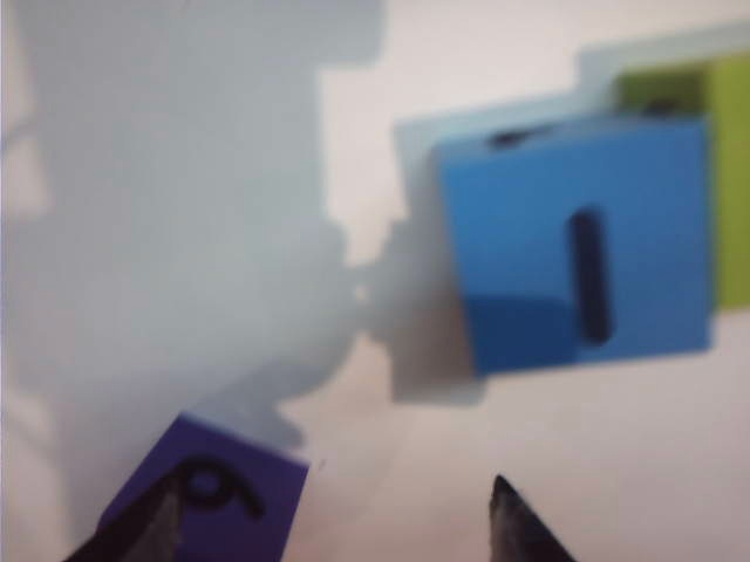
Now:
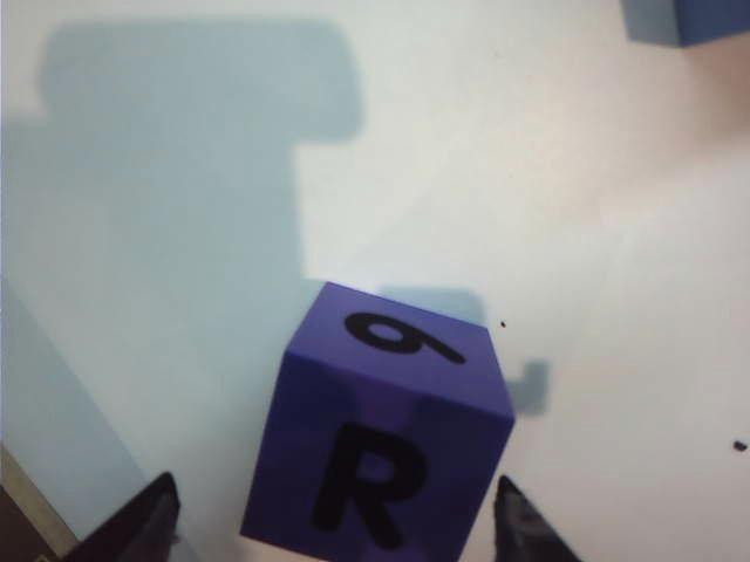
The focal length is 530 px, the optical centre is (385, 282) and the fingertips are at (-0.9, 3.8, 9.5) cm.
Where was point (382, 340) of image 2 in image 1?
[198, 495]
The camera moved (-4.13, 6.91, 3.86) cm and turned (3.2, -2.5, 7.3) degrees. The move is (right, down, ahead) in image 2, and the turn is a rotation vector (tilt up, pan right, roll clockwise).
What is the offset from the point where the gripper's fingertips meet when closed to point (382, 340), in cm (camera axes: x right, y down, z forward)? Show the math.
Match in image 1: (198, 495)
Lens distortion: small
With the camera's turn undone = (198, 495) rotated by (-3.2, 2.5, -7.3) degrees = (250, 548)
Shift in y = 548 - 340 = 208 px
Pixels from centre = 548 - 282 = 266 px
Depth = (focal length * move down - pixels from centre * move ahead) / shift = (530 * 6.91 - 266 * 3.86) / 208 = (3662.3 - 1026.76) / 208 = 2635.54 / 208 = 12.7 cm
Right of the camera = (x - centre x) * depth / focal length = (382 - 385) * 12.7 / 530 = -0.1 cm
Down from the camera = (y - centre y) * depth / focal length = (340 - 282) * 12.7 / 530 = 1.4 cm
From the fingertips = (right, down, depth) - fingertips = (-0.1, 1.4, 12.7) - (-0.9, 3.8, 9.5) = (0.8, -2.4, 3.2) cm
Between the fingers? no
